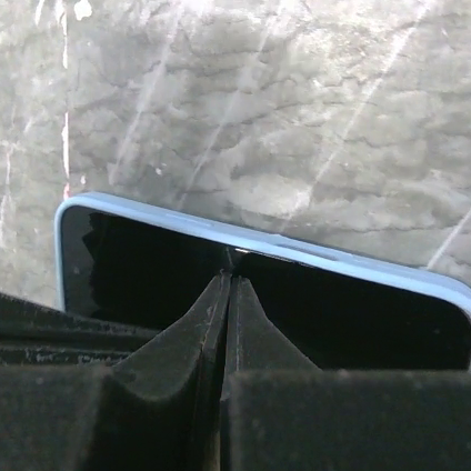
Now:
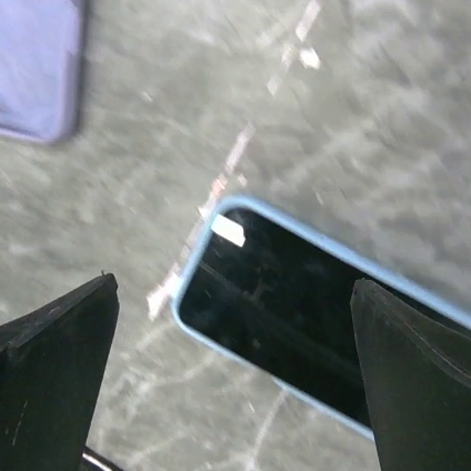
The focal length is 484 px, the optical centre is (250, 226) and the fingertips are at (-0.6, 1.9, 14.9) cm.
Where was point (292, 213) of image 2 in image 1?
[136, 198]
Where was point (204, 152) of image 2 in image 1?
[41, 163]
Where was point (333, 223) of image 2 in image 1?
[183, 195]
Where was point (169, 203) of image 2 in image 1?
[38, 232]
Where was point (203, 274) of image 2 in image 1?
[72, 296]
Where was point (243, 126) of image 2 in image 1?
[62, 119]
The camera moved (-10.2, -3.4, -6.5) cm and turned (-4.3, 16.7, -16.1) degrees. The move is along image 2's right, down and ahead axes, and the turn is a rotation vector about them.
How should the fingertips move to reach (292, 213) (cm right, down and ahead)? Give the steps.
Same point in image 1: (136, 198)
Lens distortion: small
With the camera's turn undone = (136, 198) rotated by (4.3, -16.7, 16.1) degrees = (-9, 100)
Shift in x = -9 - 292 = -301 px
Pixels from centre = -9 - 250 = -259 px
Depth = (focal length * move right - pixels from centre * move ahead) / shift = (484 * (-10.2) - (-259) * (-6.5)) / (-301) = (-4936.8 - 1683.5) / (-301) = -6620.3 / (-301) = 22.0 cm
Right of the camera = (x - centre x) * depth / focal length = (292 - 250) * 22.0 / 484 = 1.9 cm
Down from the camera = (y - centre y) * depth / focal length = (213 - 226) * 22.0 / 484 = -0.6 cm
Offset = (right, down, depth) - fingertips = (1.9, -0.6, 22.0) - (-0.6, 1.9, 14.9) = (2.5, -2.5, 7.1) cm
Between the fingers? no
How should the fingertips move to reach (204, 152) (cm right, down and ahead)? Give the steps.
Same point in image 1: (41, 163)
Lens distortion: small
With the camera's turn undone = (41, 163) rotated by (4.3, -16.7, 16.1) degrees = (-122, 20)
Shift in x = -122 - 204 = -326 px
Pixels from centre = -122 - 250 = -372 px
Depth = (focal length * move right - pixels from centre * move ahead) / shift = (484 * (-10.2) - (-372) * (-6.5)) / (-326) = (-4936.8 - 2418) / (-326) = -7354.8 / (-326) = 22.6 cm
Right of the camera = (x - centre x) * depth / focal length = (204 - 250) * 22.6 / 484 = -2.1 cm
Down from the camera = (y - centre y) * depth / focal length = (152 - 226) * 22.6 / 484 = -3.5 cm
Offset = (right, down, depth) - fingertips = (-2.1, -3.5, 22.6) - (-0.6, 1.9, 14.9) = (-1.5, -5.4, 7.7) cm
Between the fingers? no
